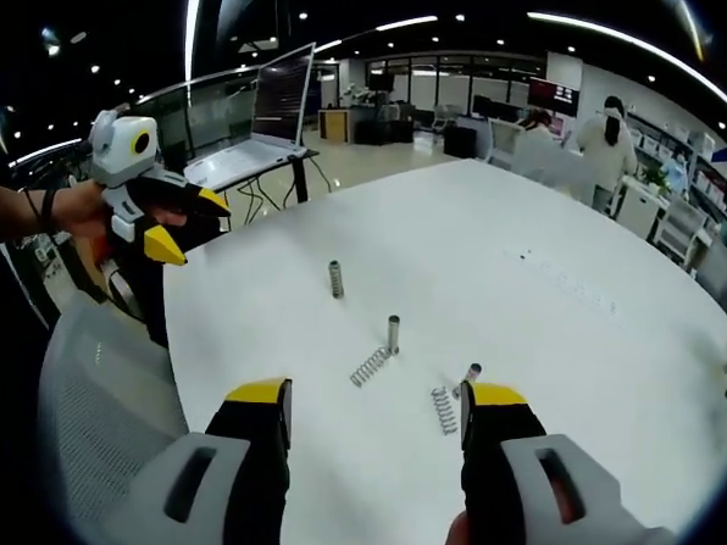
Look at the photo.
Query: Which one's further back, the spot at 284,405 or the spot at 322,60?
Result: the spot at 322,60
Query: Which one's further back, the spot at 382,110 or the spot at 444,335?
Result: the spot at 382,110
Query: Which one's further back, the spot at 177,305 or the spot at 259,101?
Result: the spot at 259,101
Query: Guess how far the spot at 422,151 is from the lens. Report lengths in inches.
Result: 165.6 in
